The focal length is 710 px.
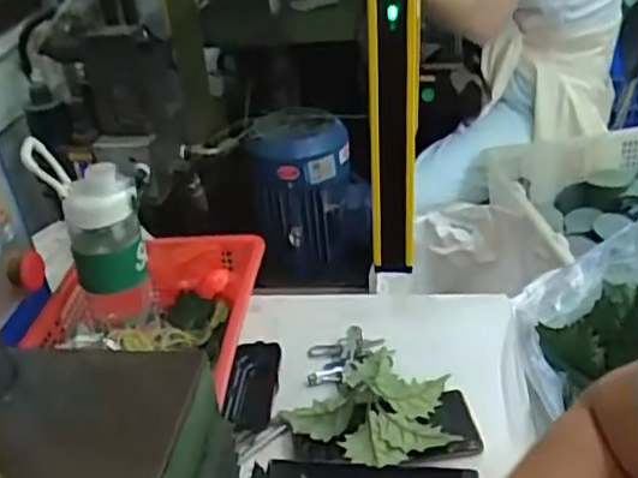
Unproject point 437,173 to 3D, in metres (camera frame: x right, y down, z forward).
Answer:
(0.221, -0.122, 1.321)

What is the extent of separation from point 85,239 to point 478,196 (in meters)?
0.81

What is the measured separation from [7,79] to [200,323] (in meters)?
0.90

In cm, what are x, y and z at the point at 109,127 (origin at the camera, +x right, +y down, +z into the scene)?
(-40.2, -21.4, 134.2)

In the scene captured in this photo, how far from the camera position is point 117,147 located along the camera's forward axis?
119.6 cm

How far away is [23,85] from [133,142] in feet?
1.24

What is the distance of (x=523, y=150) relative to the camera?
1.32 metres

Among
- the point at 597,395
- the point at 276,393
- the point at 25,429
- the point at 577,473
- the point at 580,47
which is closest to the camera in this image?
the point at 577,473

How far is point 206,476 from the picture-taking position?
0.51 meters

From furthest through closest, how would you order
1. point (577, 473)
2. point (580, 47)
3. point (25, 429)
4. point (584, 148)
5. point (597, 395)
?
1. point (584, 148)
2. point (580, 47)
3. point (25, 429)
4. point (597, 395)
5. point (577, 473)

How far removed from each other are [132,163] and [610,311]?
0.82 m

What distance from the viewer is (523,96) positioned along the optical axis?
4.512 feet

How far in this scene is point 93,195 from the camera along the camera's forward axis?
0.72 meters

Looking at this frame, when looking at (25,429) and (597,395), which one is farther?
(25,429)

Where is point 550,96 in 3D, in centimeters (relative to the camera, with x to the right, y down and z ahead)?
(41.7, -25.6, 128.9)

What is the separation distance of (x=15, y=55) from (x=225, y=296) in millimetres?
863

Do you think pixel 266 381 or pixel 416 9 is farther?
pixel 266 381

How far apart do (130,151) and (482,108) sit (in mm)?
669

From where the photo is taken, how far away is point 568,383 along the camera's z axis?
0.68m

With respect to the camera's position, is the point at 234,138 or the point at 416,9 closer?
the point at 416,9

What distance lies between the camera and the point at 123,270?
75.3 centimetres

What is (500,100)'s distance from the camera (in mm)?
1369

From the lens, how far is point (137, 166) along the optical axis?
1.22 m
